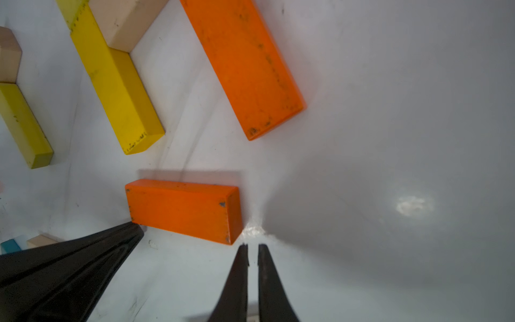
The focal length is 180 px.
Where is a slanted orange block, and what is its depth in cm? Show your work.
Pixel: (245, 67)
Endpoints: (214, 71), (274, 41)
Span in pixels = √((274 - 214)² + (71 - 41)²) = 67 px
True span ≈ 3.0 cm
Distance = focal length · true span / span in pixels = 180 · 3.0 / 67 = 8.1 cm
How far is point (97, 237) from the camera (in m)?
0.13
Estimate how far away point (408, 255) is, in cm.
8.0
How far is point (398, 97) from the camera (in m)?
0.07
